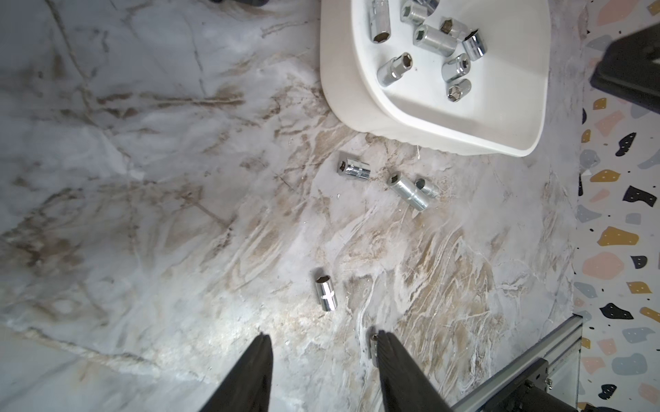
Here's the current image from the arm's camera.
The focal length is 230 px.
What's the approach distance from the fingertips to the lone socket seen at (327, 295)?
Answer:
7.7 centimeters more.
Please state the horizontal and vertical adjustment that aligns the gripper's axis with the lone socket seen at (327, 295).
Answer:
The gripper should go 0.1 centimeters right and 5.1 centimeters down.
